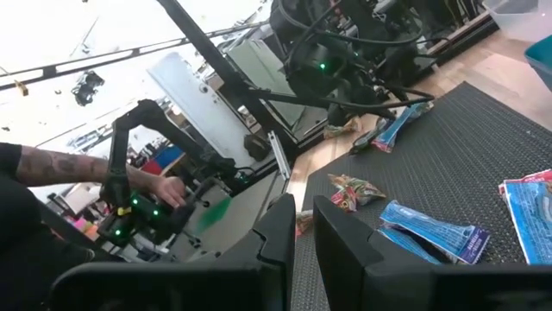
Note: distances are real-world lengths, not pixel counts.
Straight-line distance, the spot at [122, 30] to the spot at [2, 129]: one hundred seventy-eight centimetres.
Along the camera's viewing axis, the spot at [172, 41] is three hundred eighty-six centimetres out.
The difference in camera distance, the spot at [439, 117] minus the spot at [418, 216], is seventeen centimetres.
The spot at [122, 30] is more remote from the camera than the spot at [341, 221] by three hundred thirty-one centimetres.
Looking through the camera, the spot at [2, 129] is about three hundred twenty-one centimetres away.
